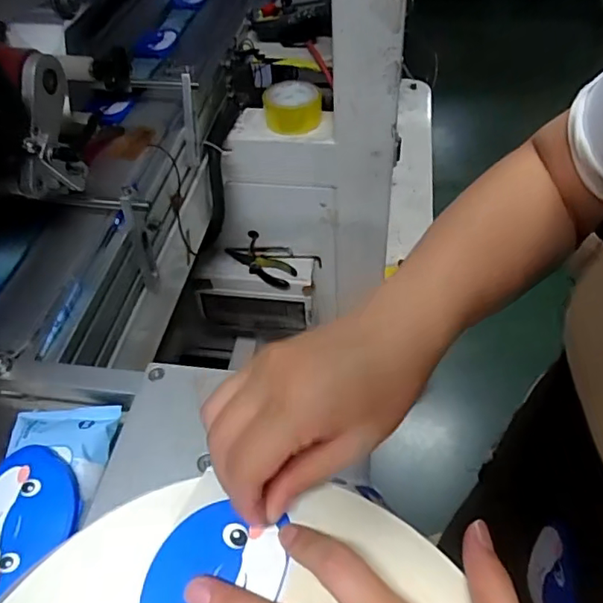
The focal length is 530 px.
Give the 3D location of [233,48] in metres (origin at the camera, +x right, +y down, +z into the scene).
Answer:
(-0.120, -0.454, 0.905)

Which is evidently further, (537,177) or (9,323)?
(9,323)

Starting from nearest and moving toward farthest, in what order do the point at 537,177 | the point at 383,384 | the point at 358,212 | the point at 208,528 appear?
the point at 383,384, the point at 208,528, the point at 537,177, the point at 358,212

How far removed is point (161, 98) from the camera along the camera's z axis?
0.77m

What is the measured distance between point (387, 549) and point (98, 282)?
41.9 centimetres

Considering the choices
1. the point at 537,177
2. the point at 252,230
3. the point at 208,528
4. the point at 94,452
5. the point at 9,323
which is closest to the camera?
the point at 208,528

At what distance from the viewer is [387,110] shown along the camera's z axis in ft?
2.56

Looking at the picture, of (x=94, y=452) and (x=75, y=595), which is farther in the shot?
(x=94, y=452)

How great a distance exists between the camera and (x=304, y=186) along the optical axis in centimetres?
92.6

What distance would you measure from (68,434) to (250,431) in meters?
0.24

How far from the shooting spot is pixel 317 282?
1.08 meters

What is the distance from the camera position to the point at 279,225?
1013 millimetres

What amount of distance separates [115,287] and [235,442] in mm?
396

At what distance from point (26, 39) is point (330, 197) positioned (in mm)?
516

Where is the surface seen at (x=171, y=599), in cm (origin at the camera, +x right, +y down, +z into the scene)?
(-6.2, 14.0, 27.3)

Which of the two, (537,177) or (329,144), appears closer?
(537,177)

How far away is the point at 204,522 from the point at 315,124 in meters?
0.70

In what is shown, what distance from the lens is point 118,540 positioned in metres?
0.29

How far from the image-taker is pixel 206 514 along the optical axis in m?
0.29

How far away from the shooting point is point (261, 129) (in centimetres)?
86.6

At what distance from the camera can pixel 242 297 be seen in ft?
3.51

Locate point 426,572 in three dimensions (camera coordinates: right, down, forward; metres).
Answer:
(0.061, 0.128, 0.269)

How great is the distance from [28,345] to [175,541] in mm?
305
